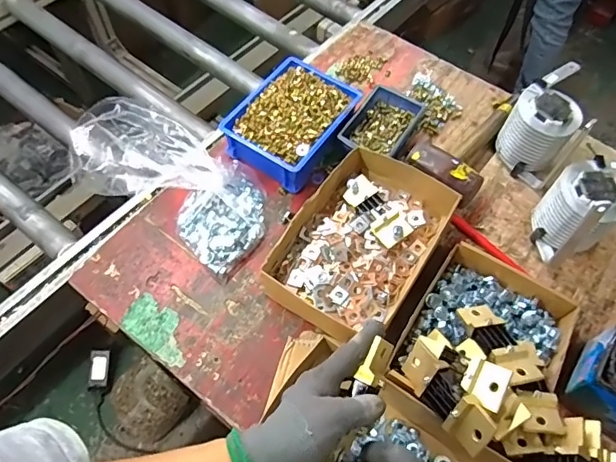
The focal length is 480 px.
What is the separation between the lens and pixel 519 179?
77.2 cm

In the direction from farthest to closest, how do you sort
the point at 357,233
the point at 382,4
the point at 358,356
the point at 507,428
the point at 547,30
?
the point at 547,30 > the point at 382,4 > the point at 357,233 > the point at 507,428 > the point at 358,356

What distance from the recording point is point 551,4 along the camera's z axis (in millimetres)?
1503

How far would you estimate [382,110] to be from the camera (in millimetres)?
804

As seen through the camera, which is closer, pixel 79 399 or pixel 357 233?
pixel 357 233

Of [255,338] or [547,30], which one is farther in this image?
[547,30]

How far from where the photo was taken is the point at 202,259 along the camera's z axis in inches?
26.89

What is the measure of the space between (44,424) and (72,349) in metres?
1.063

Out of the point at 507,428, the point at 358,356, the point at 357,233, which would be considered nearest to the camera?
the point at 358,356

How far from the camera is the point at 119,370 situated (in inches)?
53.61

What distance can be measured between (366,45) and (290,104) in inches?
10.70

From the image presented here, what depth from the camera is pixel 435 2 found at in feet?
6.709

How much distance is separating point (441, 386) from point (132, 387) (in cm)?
96.2

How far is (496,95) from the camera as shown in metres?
0.866

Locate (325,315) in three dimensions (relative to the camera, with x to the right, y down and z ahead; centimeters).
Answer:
(2.4, 11.4, 64.3)

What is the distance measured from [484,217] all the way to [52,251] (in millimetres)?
665

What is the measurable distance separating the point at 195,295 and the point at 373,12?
0.725 meters

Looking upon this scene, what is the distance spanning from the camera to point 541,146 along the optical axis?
2.417 ft

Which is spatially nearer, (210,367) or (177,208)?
(210,367)

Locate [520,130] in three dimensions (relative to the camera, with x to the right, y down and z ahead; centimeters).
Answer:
(33.1, -15.8, 73.2)

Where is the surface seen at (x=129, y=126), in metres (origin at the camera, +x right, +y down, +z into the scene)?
(-0.270, -0.158, 0.733)

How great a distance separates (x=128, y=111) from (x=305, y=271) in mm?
374

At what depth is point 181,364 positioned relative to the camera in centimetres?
61.9
